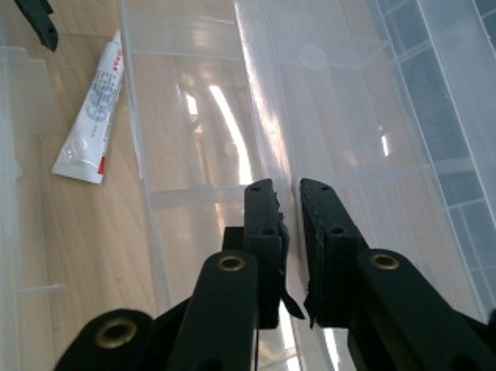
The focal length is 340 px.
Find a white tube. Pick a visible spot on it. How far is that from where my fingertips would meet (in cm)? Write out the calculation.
Where the fingertips would meet: pixel (284, 203), depth ~ 11.2 cm
White tube: pixel (82, 157), depth ~ 25.9 cm
Ahead = object depth - fingertip depth = 25.9 - 11.2 = 14.7 cm
Right of the fingertips ~ -14.3 cm
Down from the fingertips ~ -2.6 cm
Distance = sqrt(ahead**2 + right**2 + down**2) = sqrt(14.7**2 + (-14.3)**2 + (-2.6)**2) = 20.7 cm
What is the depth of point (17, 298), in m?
0.147
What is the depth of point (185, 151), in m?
0.297
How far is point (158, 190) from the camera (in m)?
0.280
